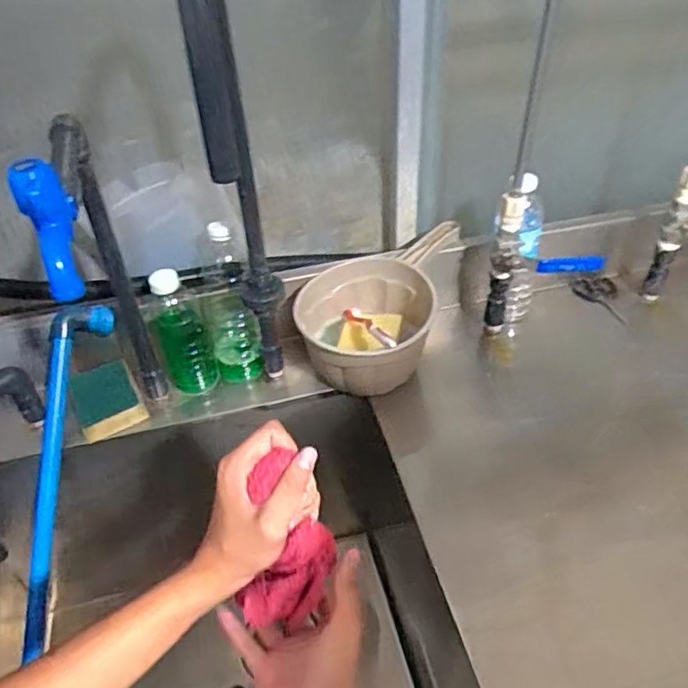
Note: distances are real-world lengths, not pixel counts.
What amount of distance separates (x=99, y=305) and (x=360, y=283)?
324mm

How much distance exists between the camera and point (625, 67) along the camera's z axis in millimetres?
918

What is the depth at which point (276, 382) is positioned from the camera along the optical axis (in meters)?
0.78

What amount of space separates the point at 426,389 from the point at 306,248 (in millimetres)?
286

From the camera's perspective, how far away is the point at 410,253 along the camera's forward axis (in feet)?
2.61

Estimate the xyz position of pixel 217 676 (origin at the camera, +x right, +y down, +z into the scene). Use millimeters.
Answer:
(-176, 464, 837)

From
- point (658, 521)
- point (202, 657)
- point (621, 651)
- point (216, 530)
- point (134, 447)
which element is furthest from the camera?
point (202, 657)

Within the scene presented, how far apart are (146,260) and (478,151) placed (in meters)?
0.51

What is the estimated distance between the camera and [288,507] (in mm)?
414

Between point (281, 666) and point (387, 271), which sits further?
point (387, 271)

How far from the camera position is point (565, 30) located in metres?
0.88

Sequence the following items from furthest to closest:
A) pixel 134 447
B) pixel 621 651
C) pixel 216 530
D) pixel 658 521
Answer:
pixel 134 447 → pixel 658 521 → pixel 621 651 → pixel 216 530

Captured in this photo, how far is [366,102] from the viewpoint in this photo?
80.6cm

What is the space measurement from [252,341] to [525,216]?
1.238 feet

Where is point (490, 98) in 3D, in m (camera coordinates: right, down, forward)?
(0.217, -0.363, 0.888)

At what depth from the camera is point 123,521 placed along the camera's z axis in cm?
82.4

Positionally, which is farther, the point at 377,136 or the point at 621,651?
the point at 377,136

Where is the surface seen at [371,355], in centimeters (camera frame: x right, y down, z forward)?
(3.1, 1.3, 67.7)

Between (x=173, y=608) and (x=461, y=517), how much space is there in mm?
354

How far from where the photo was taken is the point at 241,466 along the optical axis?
430mm

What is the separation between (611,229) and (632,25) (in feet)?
1.03

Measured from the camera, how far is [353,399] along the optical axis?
29.80 inches

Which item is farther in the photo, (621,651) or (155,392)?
(155,392)
